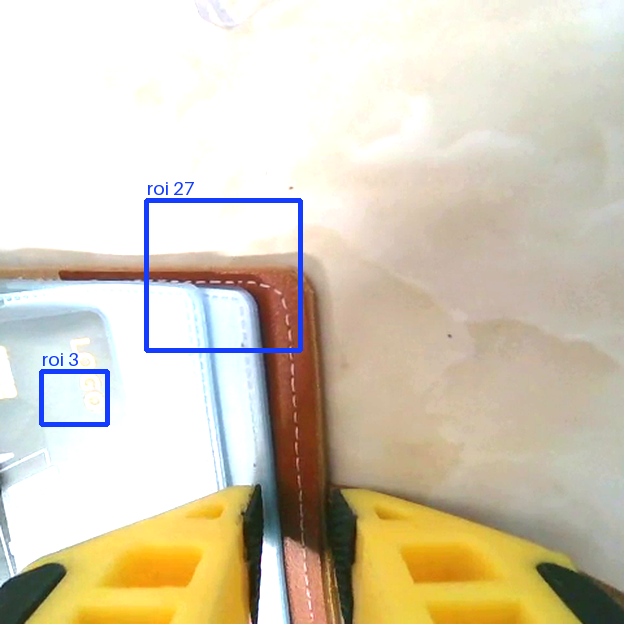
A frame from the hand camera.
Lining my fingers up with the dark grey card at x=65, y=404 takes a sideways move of 0.049 meters to the left.
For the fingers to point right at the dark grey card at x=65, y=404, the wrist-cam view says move up.
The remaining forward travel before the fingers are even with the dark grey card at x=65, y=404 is 0.018 meters.
